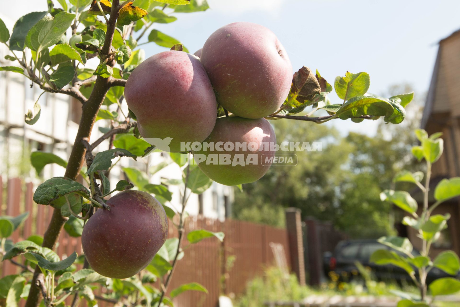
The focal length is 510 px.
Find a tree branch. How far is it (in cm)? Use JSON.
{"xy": [113, 132], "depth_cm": 52.9}
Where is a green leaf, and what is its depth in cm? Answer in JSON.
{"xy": [365, 107], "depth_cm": 49.8}
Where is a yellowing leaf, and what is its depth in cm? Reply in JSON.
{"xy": [130, 14], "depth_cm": 44.1}
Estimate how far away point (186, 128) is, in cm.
43.6
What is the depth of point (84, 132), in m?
0.521
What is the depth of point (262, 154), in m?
0.496
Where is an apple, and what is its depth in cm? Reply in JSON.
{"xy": [171, 99], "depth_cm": 43.2}
